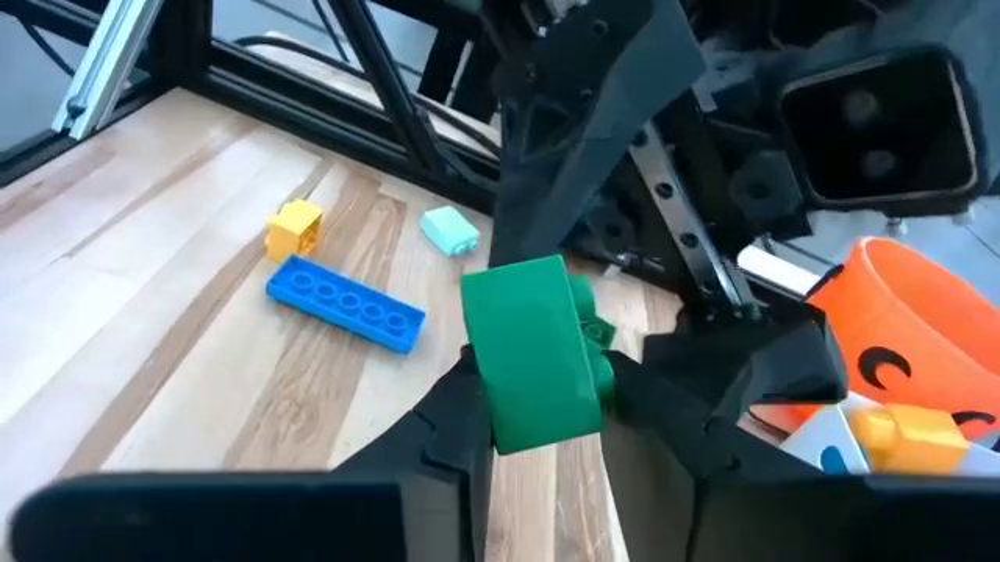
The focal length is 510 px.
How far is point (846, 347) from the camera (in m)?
0.399
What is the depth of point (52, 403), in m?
0.230
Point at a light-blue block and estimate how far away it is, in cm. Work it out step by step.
Location: (446, 227)
Endpoints: (430, 211), (469, 250)
Size in the image = √((469 − 430)² + (250 − 211)²) = 55 px
True size ≈ 4.7 cm
Depth = focal length × true size / size in the image = 510 × 4.7 / 55 = 43.6 cm
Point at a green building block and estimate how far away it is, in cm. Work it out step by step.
Location: (547, 373)
Endpoints: (523, 262), (567, 438)
Size in the image = √((567 − 523)² + (438 − 262)²) = 181 px
True size ≈ 3.1 cm
Depth = focal length × true size / size in the image = 510 × 3.1 / 181 = 8.7 cm
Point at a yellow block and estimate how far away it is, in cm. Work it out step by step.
Location: (292, 225)
Endpoints: (289, 256), (297, 199)
Size in the image = √((297 − 289)² + (256 − 199)²) = 58 px
True size ≈ 3.9 cm
Depth = focal length × true size / size in the image = 510 × 3.9 / 58 = 34.3 cm
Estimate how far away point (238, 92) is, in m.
0.428
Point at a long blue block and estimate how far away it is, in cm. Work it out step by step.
Location: (310, 288)
Endpoints: (275, 272), (417, 333)
Size in the image = √((417 − 275)² + (333 − 272)²) = 155 px
True size ≈ 9.7 cm
Depth = focal length × true size / size in the image = 510 × 9.7 / 155 = 31.9 cm
